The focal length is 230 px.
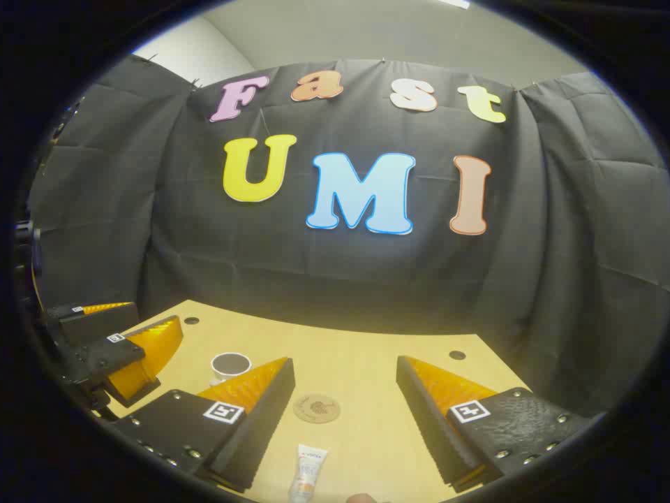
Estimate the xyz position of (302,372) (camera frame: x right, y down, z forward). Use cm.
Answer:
(-7.8, 30.9, 43.9)

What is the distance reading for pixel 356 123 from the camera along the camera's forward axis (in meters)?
0.701

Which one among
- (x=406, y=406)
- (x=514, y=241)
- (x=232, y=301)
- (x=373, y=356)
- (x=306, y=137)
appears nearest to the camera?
(x=406, y=406)

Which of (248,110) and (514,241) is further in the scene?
(248,110)

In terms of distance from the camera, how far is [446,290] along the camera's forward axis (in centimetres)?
66.7

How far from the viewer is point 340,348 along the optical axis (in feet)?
1.832

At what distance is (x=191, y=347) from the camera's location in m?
0.441

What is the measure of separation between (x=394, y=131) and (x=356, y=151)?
16.4 cm

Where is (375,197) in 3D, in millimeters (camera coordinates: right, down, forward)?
(129, -197, 690)

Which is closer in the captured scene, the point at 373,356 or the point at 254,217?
the point at 373,356

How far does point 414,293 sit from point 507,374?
427 mm

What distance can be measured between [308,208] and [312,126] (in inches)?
14.78

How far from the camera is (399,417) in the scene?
295 millimetres

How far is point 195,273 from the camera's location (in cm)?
83.0

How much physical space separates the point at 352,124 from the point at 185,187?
0.760 m

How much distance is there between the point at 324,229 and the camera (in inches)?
29.42

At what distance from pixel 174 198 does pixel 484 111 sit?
4.615 ft

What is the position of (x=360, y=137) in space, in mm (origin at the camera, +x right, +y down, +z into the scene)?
(84, -459, 703)

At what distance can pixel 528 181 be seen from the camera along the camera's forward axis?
0.562m

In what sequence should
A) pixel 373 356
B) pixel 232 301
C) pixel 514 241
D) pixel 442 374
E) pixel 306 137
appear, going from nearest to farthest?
1. pixel 442 374
2. pixel 373 356
3. pixel 514 241
4. pixel 306 137
5. pixel 232 301

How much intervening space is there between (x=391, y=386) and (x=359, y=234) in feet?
1.675

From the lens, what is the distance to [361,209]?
705mm

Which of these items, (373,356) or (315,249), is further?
(315,249)
